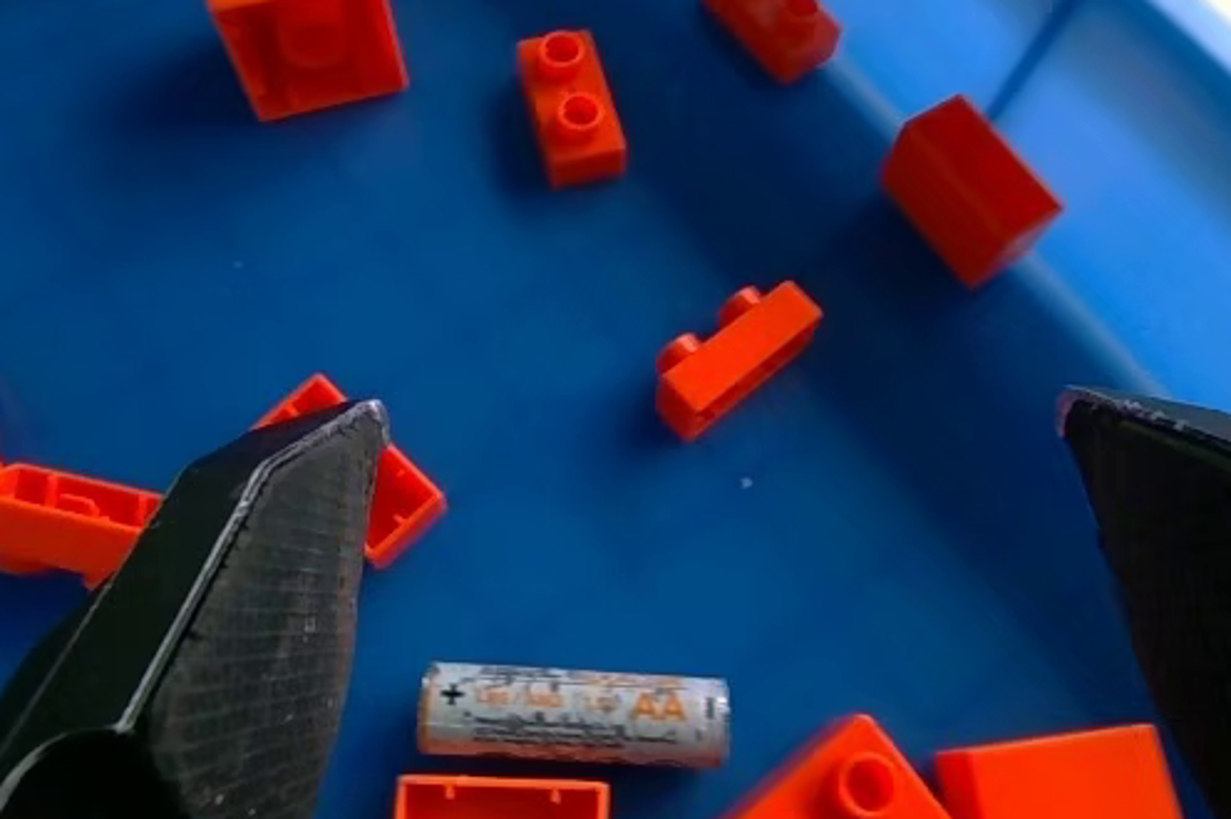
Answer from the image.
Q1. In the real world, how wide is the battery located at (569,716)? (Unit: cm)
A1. 1.3 centimeters

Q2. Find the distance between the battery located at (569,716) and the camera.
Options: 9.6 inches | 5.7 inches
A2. 5.7 inches

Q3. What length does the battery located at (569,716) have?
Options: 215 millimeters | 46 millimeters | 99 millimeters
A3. 46 millimeters

